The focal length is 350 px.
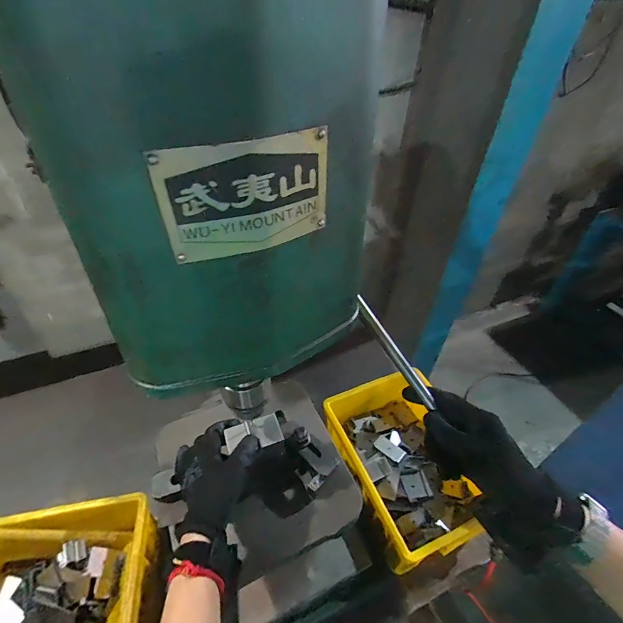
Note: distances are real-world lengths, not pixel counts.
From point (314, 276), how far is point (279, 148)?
0.080 meters

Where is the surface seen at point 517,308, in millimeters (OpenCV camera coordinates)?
(1407, -19, 2390)

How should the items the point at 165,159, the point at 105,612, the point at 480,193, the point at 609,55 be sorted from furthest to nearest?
the point at 609,55 → the point at 480,193 → the point at 105,612 → the point at 165,159

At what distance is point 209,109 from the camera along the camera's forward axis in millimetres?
146

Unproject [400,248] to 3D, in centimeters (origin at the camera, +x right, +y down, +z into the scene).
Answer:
(35.3, -25.1, 138.9)

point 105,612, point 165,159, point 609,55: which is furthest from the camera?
point 609,55

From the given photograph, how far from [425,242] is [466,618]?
119.2cm

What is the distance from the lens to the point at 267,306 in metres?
0.207

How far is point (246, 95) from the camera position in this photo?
14.6 cm

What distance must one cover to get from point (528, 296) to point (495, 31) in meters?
1.977

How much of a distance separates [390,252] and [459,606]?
1198mm

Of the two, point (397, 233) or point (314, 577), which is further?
point (397, 233)

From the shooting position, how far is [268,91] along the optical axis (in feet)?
0.483

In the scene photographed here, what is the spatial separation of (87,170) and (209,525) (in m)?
0.343

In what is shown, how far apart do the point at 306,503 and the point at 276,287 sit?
1.335ft

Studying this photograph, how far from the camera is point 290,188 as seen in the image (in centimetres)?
16.4

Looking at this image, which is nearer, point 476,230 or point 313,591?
point 313,591

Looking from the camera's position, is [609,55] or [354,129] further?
[609,55]

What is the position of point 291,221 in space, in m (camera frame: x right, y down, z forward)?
(-0.010, -0.045, 0.174)

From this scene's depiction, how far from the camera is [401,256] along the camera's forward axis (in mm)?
1410

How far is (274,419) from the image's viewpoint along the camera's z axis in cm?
46.6

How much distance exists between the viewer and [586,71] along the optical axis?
4.172 feet

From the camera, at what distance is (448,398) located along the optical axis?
349mm
